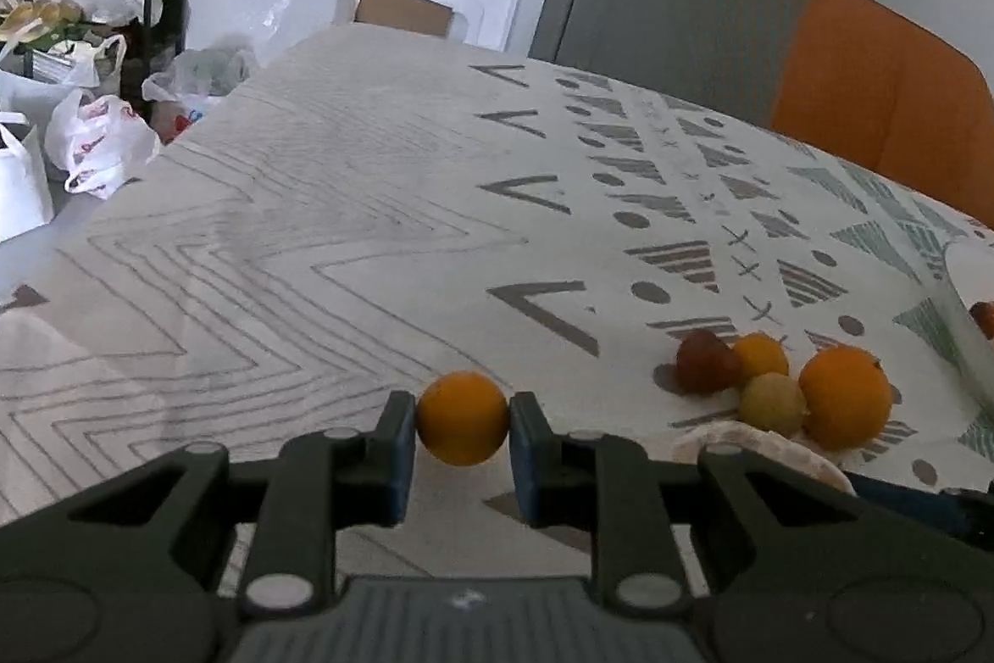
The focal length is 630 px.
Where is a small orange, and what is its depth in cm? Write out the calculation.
Location: (462, 419)
Edges: (462, 370), (462, 466)
Size in pixels = 466 - 370 = 96 px
Actual size ≈ 2.3 cm
Depth = focal length * actual size / size in pixels = 630 * 2.3 / 96 = 15.1 cm
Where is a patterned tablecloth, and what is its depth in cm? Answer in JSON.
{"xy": [337, 235], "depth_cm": 24.8}
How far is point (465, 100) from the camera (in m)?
0.391
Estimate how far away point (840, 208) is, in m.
0.407
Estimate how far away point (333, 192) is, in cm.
27.2
